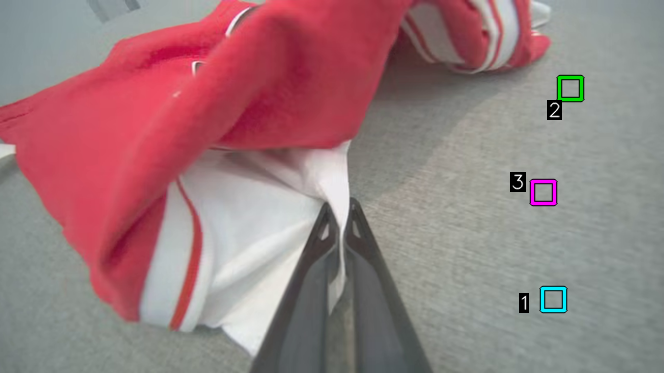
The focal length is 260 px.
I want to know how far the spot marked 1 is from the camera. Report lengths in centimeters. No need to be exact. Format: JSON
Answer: {"answer_cm": 8}
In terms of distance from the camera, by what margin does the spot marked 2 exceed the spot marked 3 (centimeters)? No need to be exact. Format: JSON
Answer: {"answer_cm": 4}
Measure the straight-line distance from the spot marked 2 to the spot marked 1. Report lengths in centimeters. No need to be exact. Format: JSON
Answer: {"answer_cm": 13}
